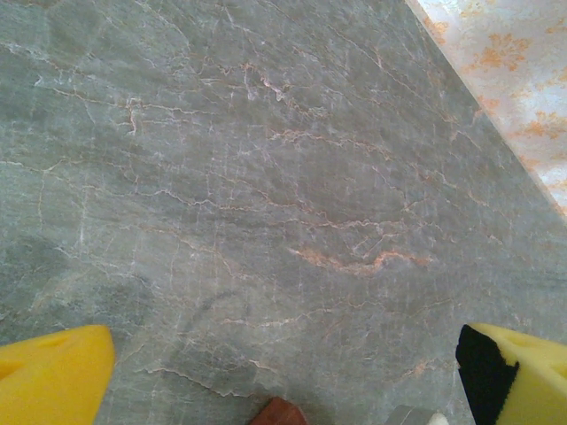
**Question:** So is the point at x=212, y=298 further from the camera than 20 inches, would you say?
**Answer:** no

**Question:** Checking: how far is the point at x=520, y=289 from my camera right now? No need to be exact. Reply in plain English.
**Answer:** The distance from the camera to the point at x=520, y=289 is 18 inches.

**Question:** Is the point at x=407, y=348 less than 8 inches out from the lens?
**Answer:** no

